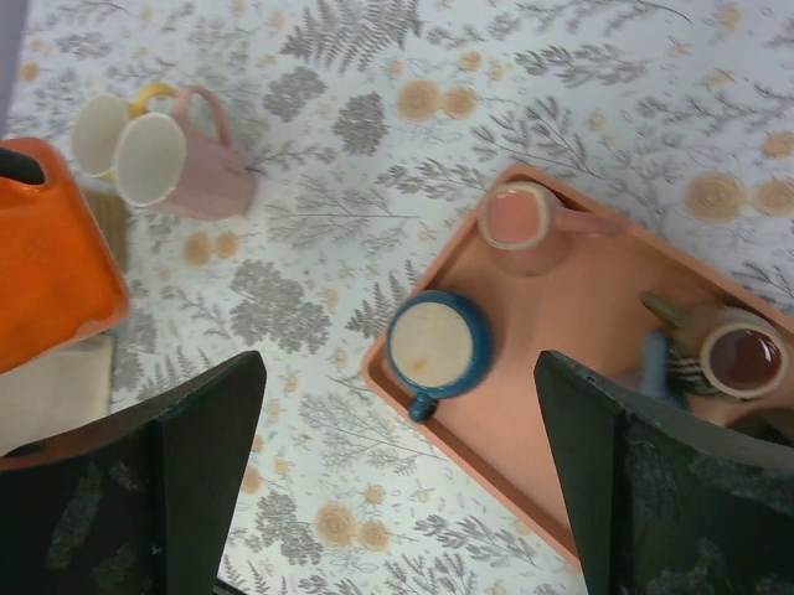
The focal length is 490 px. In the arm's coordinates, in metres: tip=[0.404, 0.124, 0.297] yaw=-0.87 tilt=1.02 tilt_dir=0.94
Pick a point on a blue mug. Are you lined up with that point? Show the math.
Blue mug: at (473, 371)
Where the gripper would land if it went straight down: (518, 358)
Gap right in the picture ≈ -0.023 m
Gap up in the picture ≈ -0.008 m
Picture right, in the arm's axes = (cos(yaw), sin(yaw)) = (cos(-0.87), sin(-0.87)) = (0.645, -0.764)
Picture up, in the arm's axes = (-sin(yaw), cos(yaw)) = (0.764, 0.645)
Move = gap right × picture right + gap up × picture up = -0.023 × (0.645, -0.764) + (-0.008) × (0.764, 0.645) = (-0.021, 0.012) m
New position = tip + move = (0.404, 0.124) + (-0.021, 0.012) = (0.383, 0.136) m
Distance to move = √((-0.021)² + 0.012²) = 0.024 m
Lined up (within 0.02 m)? 0.024 ≥ 0.02, so no
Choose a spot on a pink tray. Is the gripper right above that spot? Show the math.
Pink tray: at (579, 310)
Where the gripper would land if it went straight down: (518, 358)
Gap right in the picture ≈ 0.049 m
Gap up in the picture ≈ 0.037 m
Picture right, in the arm's axes = (cos(yaw), sin(yaw)) = (cos(-0.87), sin(-0.87)) = (0.645, -0.764)
Picture up, in the arm's axes = (-sin(yaw), cos(yaw)) = (0.764, 0.645)
Move = gap right × picture right + gap up × picture up = 0.049 × (0.645, -0.764) + 0.037 × (0.764, 0.645) = (0.060, -0.014) m
New position = tip + move = (0.404, 0.124) + (0.060, -0.014) = (0.464, 0.110) m
Distance to move = √(0.060² + (-0.014)²) = 0.062 m
Lined up (within 0.02 m)? 0.062 ≥ 0.02, so no
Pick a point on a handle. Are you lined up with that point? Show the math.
Handle: at (155, 89)
Where the gripper would land if it went straight down: (518, 358)
Gap right in the picture ≈ -0.309 m
Gap up in the picture ≈ 0.251 m
Picture right, in the arm's axes = (cos(yaw), sin(yaw)) = (cos(-0.87), sin(-0.87)) = (0.645, -0.764)
Picture up, in the arm's axes = (-sin(yaw), cos(yaw)) = (0.764, 0.645)
Move = gap right × picture right + gap up × picture up = -0.309 × (0.645, -0.764) + 0.251 × (0.764, 0.645) = (-0.008, 0.398) m
New position = tip + move = (0.404, 0.124) + (-0.008, 0.398) = (0.396, 0.522) m
Distance to move = √((-0.008)² + 0.398²) = 0.398 m
Lined up (within 0.02 m)? 0.398 ≥ 0.02, so no
